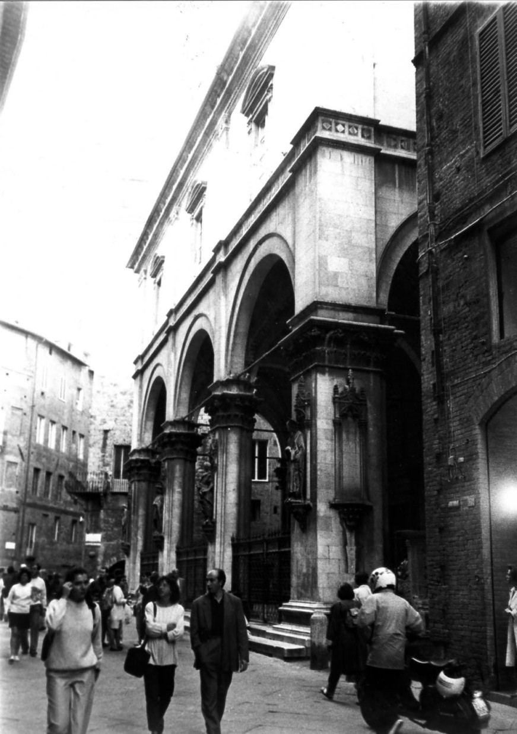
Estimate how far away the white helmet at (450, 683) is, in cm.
665.6
